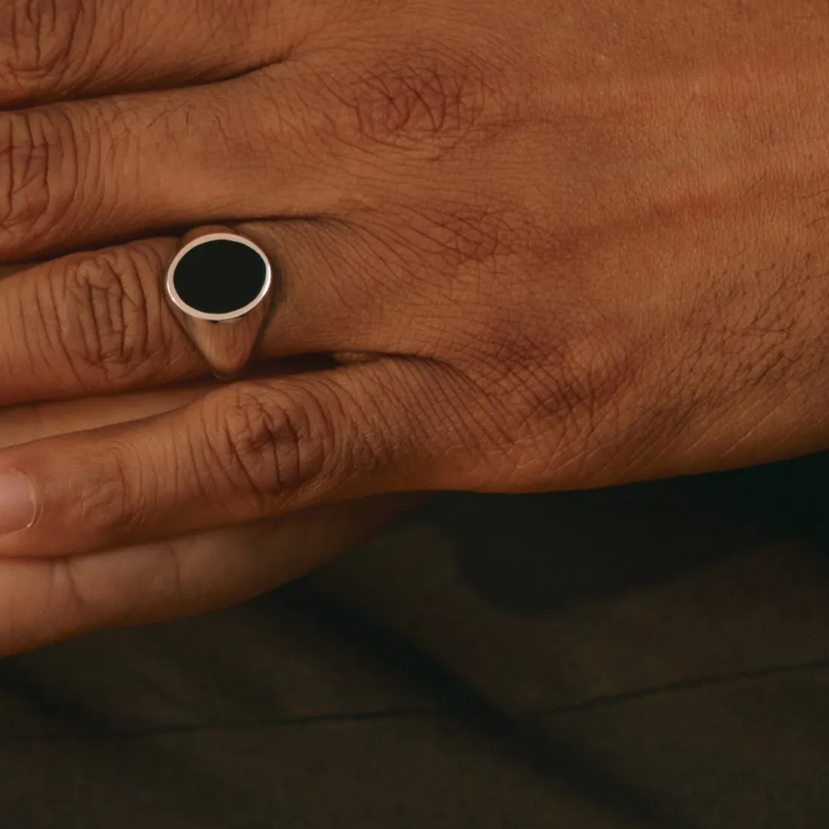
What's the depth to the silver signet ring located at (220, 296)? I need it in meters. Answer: roughly 0.434 m
